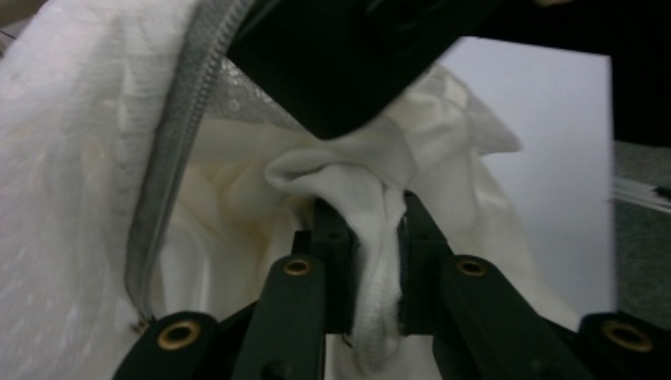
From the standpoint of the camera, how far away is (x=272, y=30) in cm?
6.5

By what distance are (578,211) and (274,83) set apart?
249 mm

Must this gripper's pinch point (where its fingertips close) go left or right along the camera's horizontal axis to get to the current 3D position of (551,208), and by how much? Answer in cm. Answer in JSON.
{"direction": "right", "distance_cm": 14.3}

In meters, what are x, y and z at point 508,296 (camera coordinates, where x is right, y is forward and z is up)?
(0.031, 0.060, -0.019)

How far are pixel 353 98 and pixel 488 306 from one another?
4.6 centimetres

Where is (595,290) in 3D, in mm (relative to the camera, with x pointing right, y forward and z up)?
(154, 202, -59)

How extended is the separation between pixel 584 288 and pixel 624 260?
1.06 metres

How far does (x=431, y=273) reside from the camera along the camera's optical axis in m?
0.07

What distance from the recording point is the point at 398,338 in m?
0.07

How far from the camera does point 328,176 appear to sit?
8.6 cm

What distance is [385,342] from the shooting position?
0.240 feet

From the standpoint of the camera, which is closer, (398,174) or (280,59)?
(280,59)

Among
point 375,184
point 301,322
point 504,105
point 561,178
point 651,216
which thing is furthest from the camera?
point 651,216

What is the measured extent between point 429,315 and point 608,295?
0.19 meters

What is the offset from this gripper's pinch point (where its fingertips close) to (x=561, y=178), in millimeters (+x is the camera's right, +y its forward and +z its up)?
(161, 144, 17)

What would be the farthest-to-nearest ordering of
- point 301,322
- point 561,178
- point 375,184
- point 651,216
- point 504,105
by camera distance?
point 651,216 → point 504,105 → point 561,178 → point 375,184 → point 301,322

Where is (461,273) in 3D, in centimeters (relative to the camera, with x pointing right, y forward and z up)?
(2.4, 6.7, -1.6)

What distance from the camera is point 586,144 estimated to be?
10.91 inches

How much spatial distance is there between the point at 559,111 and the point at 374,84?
30.8cm

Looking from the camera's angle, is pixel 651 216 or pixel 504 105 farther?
pixel 651 216

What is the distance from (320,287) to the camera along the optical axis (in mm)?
63

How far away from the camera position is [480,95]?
329 millimetres

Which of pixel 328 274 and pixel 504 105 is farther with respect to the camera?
pixel 504 105

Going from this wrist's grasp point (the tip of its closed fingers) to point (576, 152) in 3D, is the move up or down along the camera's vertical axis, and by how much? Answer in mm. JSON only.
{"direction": "up", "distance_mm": 38}

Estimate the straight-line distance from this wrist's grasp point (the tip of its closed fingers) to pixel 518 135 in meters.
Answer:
0.24

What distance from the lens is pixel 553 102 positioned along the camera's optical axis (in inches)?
12.39

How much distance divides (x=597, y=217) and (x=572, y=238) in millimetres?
28
